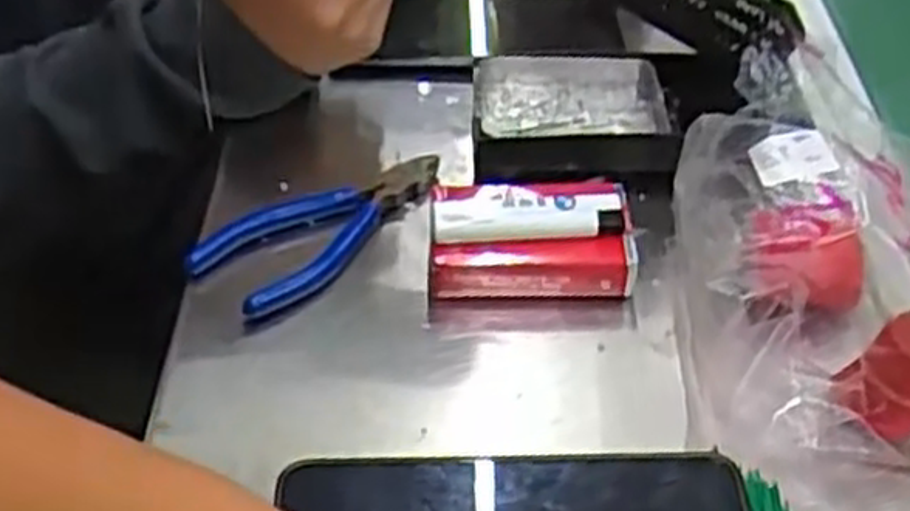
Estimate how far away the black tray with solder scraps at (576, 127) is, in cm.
53.7
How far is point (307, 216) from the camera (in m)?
0.481
